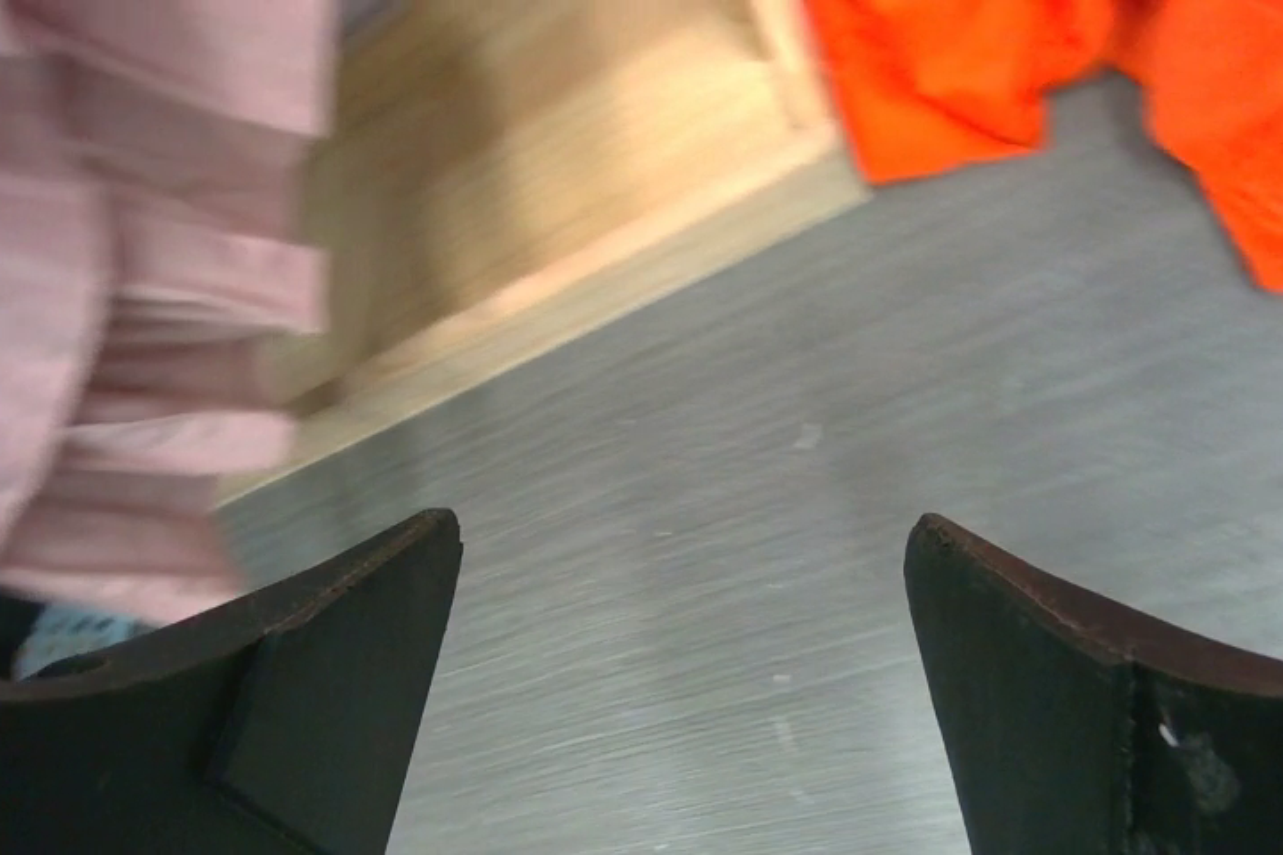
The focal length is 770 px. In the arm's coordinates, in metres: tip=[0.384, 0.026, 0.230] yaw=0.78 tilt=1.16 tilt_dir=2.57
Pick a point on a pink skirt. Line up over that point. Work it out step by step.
Pink skirt: pixel (136, 107)
Where the gripper would land: (908, 578)
Error right in the picture: about -0.198 m
Error up in the picture: about 0.152 m
Picture right, in the arm's axes = (cos(yaw), sin(yaw)) = (cos(0.78), sin(0.78)) = (0.711, 0.703)
Picture up, in the arm's axes = (-sin(yaw), cos(yaw)) = (-0.703, 0.711)
Move = error right * picture right + error up * picture up = -0.198 * (0.711, 0.703) + 0.152 * (-0.703, 0.711) = (-0.248, -0.031) m
New position = tip + move = (0.384, 0.026) + (-0.248, -0.031) = (0.136, -0.005) m
Distance to move = sqrt((-0.248)^2 + (-0.031)^2) = 0.250 m
Lined up before moving (within 0.02 m)? 0.250 >= 0.02, so no
